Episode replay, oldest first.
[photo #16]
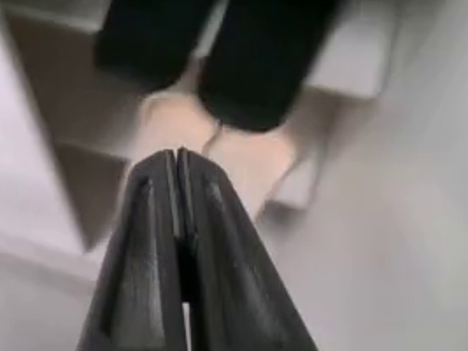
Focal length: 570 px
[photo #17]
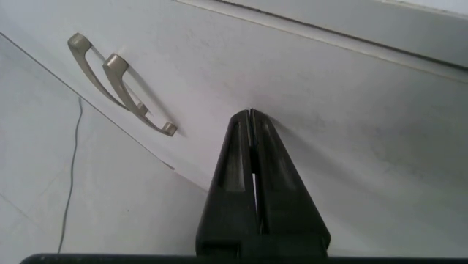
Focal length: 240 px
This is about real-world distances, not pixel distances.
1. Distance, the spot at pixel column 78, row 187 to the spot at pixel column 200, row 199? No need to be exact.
Straight-line distance, the spot at pixel column 78, row 187 to the spot at pixel column 200, row 199: 52 cm.
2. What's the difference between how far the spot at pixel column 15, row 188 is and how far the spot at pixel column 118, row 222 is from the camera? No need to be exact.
The depth gap between the spot at pixel column 118, row 222 and the farther spot at pixel column 15, row 188 is 14 cm.
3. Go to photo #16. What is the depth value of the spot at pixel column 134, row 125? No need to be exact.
From the lens, the spot at pixel column 134, row 125 is about 68 cm away.
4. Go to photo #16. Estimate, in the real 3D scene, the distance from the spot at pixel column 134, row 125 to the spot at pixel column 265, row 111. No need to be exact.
The distance of the spot at pixel column 134, row 125 from the spot at pixel column 265, row 111 is about 27 cm.
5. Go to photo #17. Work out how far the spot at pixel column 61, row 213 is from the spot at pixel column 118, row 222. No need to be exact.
A string stretched from the spot at pixel column 61, row 213 to the spot at pixel column 118, row 222 would measure 26 cm.
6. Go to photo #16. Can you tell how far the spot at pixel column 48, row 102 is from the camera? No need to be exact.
The camera is separated from the spot at pixel column 48, row 102 by 69 cm.
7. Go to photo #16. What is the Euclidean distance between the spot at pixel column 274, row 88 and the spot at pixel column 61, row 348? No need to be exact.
The real-world distance between the spot at pixel column 274, row 88 and the spot at pixel column 61, row 348 is approximately 68 cm.
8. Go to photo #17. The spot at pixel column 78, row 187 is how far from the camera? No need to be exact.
The depth of the spot at pixel column 78, row 187 is 97 cm.
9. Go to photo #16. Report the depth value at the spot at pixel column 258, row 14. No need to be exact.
The spot at pixel column 258, row 14 is at a depth of 45 cm.
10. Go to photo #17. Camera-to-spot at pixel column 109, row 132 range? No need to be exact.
The spot at pixel column 109, row 132 sits 106 cm from the camera.
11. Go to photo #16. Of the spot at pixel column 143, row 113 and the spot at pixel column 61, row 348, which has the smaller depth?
Of the spot at pixel column 143, row 113 and the spot at pixel column 61, row 348, the camera is closer to the spot at pixel column 143, row 113.
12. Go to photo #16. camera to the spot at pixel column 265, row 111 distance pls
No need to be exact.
The spot at pixel column 265, row 111 lies at roughly 45 cm from the camera.
